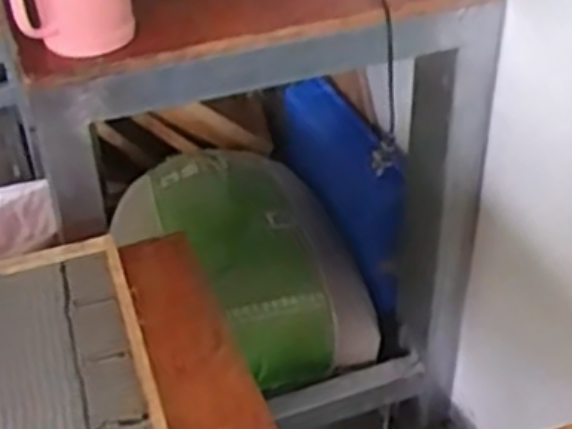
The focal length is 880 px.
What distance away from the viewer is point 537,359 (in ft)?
3.46

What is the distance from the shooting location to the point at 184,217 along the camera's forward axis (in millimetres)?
1322

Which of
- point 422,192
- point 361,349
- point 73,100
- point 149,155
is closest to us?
point 73,100

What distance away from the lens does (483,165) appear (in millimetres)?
1038

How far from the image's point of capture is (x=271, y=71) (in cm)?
87.3

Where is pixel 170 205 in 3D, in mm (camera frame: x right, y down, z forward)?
(-178, -14, 1350)

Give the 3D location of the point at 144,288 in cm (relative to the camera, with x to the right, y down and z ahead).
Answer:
(-14.2, 7.5, 88.8)

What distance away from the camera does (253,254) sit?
1216 millimetres

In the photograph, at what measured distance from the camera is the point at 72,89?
0.80m

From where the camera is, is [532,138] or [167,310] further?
[532,138]

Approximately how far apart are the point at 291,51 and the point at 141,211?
564mm

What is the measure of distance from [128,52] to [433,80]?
1.204ft

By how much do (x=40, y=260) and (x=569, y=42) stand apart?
558 millimetres

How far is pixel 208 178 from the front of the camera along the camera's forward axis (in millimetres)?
1359

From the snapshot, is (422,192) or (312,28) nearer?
(312,28)

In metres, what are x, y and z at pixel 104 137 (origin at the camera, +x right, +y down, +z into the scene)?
(-0.330, -0.141, 1.595)

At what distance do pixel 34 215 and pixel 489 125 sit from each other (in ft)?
1.85

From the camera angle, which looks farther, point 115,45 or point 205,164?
point 205,164

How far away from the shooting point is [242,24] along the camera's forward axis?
0.86 metres

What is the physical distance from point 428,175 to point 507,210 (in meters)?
0.11

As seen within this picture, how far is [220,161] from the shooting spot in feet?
4.51

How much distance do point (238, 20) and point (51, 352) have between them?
0.37 meters

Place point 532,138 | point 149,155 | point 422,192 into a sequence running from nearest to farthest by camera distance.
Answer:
point 532,138 → point 422,192 → point 149,155
